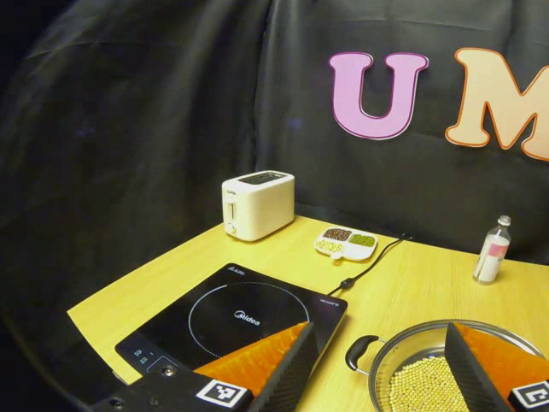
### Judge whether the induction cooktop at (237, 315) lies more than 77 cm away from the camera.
nope

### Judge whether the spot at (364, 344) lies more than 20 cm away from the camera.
yep

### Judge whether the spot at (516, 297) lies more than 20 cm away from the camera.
yep

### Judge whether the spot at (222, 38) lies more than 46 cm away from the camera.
yep

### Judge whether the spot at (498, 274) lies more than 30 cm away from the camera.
yep

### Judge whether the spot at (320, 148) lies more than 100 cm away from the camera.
nope

